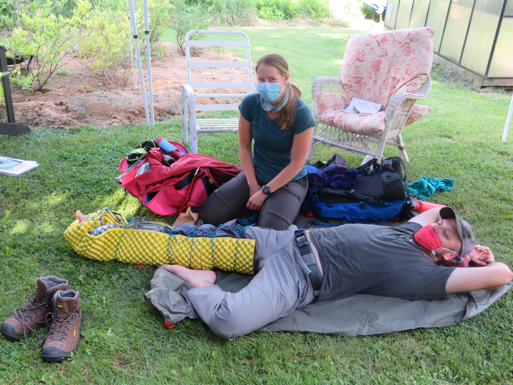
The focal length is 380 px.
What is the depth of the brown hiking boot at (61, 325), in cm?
181.1
